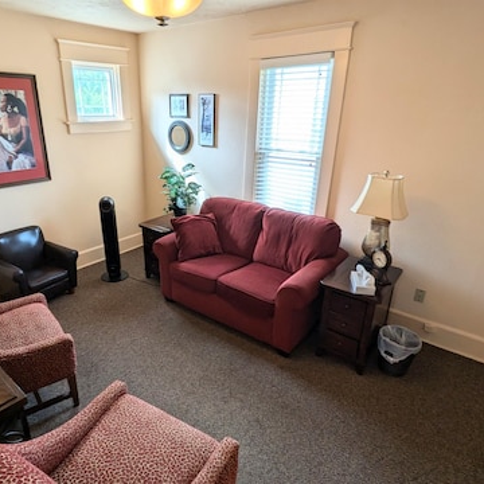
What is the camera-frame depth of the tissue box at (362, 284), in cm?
229.1
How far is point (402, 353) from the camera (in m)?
2.39
